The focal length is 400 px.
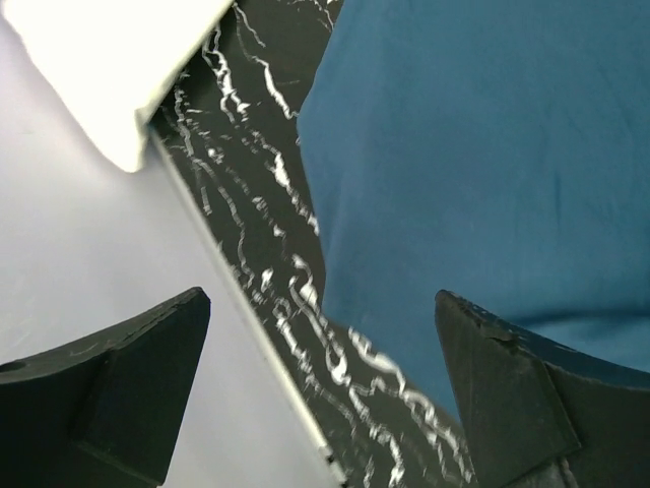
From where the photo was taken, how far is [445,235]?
0.928 ft

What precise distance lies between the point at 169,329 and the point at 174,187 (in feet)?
1.181

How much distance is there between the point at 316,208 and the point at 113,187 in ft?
0.824

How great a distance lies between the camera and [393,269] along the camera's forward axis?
0.309 meters

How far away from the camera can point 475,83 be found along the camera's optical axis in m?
0.253

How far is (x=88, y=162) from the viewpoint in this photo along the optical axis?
1.380ft

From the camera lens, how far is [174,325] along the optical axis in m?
0.117

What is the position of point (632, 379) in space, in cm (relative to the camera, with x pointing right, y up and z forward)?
(5.3, -2.3, 6.8)

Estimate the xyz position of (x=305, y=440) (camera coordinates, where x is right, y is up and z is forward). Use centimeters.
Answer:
(-2.4, -21.3, 43.5)

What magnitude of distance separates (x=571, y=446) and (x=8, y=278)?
0.390m

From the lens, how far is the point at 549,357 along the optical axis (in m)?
0.084

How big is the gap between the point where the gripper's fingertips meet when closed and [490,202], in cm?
16.6

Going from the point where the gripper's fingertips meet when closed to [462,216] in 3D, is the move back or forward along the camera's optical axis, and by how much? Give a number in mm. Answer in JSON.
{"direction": "forward", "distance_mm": 124}

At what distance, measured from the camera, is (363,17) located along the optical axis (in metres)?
0.282

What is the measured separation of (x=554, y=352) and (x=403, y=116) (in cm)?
22.5

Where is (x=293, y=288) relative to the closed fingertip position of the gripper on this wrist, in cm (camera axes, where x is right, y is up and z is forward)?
(-2.9, -1.8, 21.5)

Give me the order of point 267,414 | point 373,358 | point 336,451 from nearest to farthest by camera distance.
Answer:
point 373,358 < point 336,451 < point 267,414

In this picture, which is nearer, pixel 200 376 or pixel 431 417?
pixel 431 417

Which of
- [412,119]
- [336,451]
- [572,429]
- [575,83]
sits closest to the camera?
[572,429]

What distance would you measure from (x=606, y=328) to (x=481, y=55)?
0.187 m

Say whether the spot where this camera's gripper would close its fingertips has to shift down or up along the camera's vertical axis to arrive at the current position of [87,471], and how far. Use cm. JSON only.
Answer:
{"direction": "down", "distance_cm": 2.4}

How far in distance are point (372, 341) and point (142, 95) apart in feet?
1.003

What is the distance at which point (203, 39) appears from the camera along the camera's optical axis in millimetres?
347

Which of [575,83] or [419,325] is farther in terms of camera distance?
[419,325]

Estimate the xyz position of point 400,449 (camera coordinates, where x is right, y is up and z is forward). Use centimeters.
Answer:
(6.4, -17.4, 33.9)

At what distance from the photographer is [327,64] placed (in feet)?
0.992
